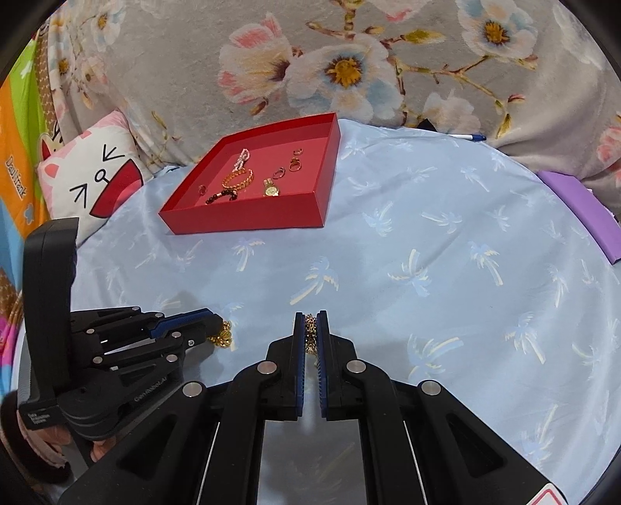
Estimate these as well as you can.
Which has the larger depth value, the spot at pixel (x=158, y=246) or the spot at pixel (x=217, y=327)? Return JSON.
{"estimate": "spot at pixel (x=158, y=246)"}
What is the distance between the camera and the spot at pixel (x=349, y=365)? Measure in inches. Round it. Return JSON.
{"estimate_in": 3}
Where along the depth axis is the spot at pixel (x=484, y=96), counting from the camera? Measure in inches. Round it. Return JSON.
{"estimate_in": 11}
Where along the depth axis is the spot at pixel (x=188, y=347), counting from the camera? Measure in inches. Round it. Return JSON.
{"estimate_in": 6}
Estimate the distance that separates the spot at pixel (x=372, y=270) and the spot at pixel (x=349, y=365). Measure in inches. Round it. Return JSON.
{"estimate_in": 6}
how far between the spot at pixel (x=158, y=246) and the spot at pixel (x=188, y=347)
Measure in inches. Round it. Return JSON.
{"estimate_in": 9}
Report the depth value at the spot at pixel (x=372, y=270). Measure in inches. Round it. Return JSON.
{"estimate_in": 9}
